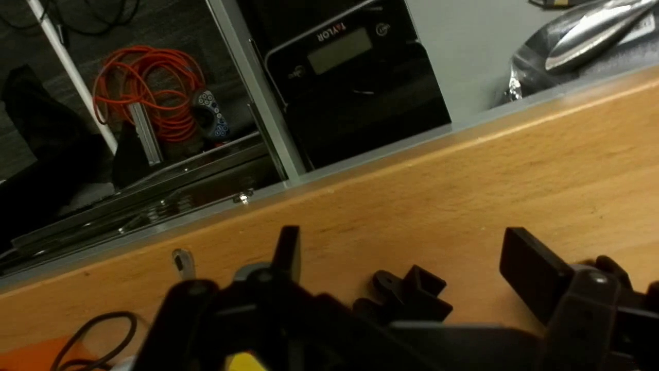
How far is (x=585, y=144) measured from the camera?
0.262 metres

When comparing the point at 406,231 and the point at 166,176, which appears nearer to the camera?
the point at 406,231

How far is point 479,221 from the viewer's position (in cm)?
29.1

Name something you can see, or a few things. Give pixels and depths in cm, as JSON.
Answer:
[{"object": "scale", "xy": [355, 66], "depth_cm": 37.5}]

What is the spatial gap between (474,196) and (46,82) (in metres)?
1.559

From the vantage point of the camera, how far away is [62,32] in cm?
125.7

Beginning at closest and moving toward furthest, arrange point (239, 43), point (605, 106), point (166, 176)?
point (605, 106)
point (239, 43)
point (166, 176)

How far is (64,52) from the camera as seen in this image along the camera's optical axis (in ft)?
4.166

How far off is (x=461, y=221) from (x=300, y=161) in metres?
0.186

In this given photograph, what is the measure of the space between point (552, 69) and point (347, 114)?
0.195 m

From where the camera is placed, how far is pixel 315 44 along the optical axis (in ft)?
1.219

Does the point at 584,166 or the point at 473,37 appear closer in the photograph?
the point at 584,166

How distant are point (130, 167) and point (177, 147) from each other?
18.9cm

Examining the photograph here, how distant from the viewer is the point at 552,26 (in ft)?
1.183

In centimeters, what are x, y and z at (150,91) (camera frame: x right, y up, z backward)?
(-60.2, 31.9, -125.8)

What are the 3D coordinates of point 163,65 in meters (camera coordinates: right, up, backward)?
(-0.553, 0.404, -1.245)

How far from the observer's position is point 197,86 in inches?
49.04

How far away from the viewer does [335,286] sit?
1.082ft
